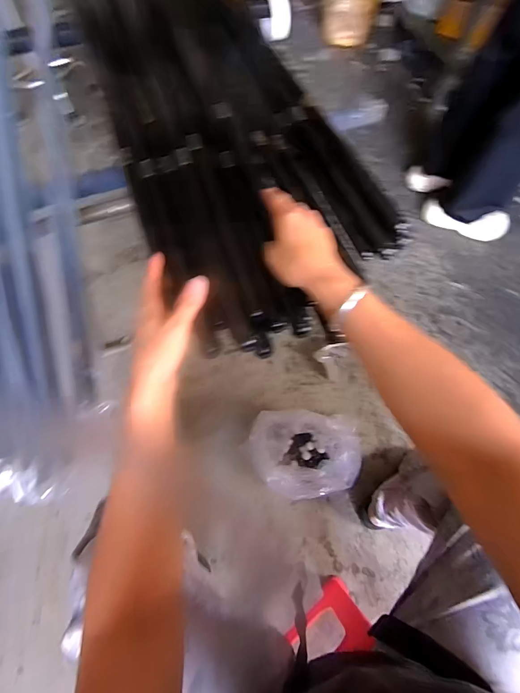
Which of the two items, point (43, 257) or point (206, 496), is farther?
point (206, 496)

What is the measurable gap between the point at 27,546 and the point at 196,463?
39.1cm

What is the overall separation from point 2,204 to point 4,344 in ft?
0.746

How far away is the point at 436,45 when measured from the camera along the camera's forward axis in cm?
140.5

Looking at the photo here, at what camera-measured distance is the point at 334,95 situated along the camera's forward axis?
173.5 centimetres

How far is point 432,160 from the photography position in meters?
1.191

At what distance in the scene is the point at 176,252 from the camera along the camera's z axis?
460 mm

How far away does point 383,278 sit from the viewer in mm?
1157

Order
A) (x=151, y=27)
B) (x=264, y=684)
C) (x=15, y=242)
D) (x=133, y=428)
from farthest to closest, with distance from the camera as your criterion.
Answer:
1. (x=151, y=27)
2. (x=15, y=242)
3. (x=264, y=684)
4. (x=133, y=428)

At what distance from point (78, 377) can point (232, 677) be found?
0.360 m

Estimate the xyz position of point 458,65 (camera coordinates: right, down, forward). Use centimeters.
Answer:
(58.2, -82.1, 103.5)

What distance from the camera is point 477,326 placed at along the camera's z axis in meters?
1.035

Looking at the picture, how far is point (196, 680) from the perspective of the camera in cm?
35.2

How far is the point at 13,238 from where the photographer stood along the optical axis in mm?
476

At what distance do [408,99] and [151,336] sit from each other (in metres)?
1.749

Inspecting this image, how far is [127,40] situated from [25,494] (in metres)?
0.759

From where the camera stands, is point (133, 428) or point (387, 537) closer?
point (133, 428)

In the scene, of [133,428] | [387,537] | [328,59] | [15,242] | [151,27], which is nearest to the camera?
[133,428]

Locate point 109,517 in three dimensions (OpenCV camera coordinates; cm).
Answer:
(-13.1, 14.8, 30.7)

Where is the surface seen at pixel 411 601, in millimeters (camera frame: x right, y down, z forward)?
(204, 342, 476)

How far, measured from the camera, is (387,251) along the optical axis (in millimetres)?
478

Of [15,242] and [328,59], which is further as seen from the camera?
[328,59]

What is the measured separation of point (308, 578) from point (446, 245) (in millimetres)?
1014
